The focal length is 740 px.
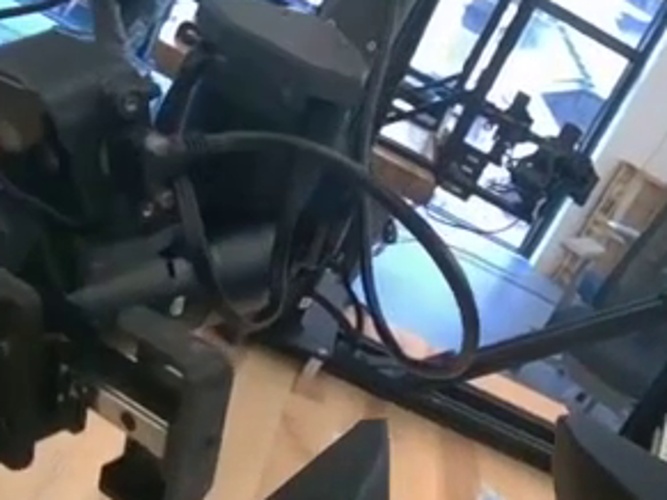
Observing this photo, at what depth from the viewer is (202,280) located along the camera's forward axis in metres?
0.277

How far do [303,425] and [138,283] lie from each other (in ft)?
1.111

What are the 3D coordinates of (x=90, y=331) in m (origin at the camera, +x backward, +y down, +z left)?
(-0.218, 0.024, 0.068)

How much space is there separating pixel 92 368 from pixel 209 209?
88 millimetres

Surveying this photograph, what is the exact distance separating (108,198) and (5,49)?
0.170 ft

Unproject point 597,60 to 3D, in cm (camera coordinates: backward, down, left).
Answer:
(-415.8, -107.1, -149.8)

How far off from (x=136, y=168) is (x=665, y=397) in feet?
1.871

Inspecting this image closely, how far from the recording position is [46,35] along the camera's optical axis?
0.803 ft

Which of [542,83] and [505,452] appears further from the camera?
[542,83]

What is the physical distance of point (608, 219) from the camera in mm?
4220

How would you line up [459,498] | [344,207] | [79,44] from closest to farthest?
[79,44] < [344,207] < [459,498]

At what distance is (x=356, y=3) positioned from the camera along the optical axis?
1.274ft

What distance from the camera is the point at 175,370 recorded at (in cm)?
19.4

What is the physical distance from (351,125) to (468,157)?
84.83 inches

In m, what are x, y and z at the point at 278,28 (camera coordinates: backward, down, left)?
(-0.281, -0.080, 0.019)

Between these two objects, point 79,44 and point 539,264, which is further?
point 539,264

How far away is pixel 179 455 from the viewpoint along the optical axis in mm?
198

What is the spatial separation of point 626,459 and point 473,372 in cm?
59.7

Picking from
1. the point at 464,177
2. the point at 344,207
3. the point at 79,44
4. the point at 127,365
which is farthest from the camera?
the point at 464,177

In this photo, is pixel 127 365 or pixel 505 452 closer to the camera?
pixel 127 365

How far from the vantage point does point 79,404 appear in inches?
8.90

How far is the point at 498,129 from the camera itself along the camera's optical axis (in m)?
2.444

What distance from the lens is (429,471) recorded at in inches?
22.89
